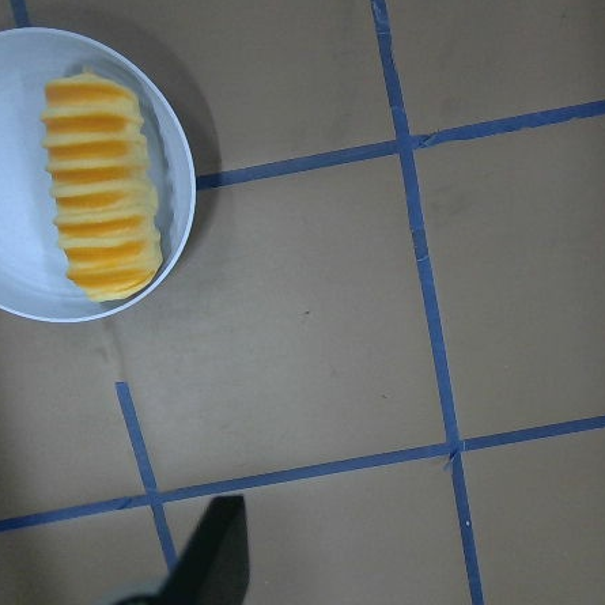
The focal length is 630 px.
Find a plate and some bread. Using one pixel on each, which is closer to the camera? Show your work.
Plate: pixel (8, 258), depth ≈ 46.2 cm
Bread: pixel (105, 193), depth ≈ 41.7 cm
Depths: 41.7 < 46.2
Closer: bread
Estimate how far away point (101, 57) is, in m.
0.421
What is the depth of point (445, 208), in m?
0.464
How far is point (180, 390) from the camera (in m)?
0.492
